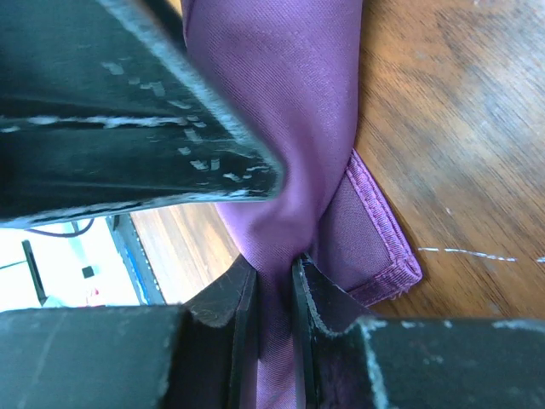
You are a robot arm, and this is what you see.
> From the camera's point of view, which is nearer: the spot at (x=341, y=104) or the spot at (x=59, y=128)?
The spot at (x=59, y=128)
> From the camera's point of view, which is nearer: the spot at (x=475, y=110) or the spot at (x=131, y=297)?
The spot at (x=475, y=110)
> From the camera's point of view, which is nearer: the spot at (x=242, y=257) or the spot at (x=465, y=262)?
The spot at (x=465, y=262)
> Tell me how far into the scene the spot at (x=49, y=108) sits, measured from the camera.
74 millimeters
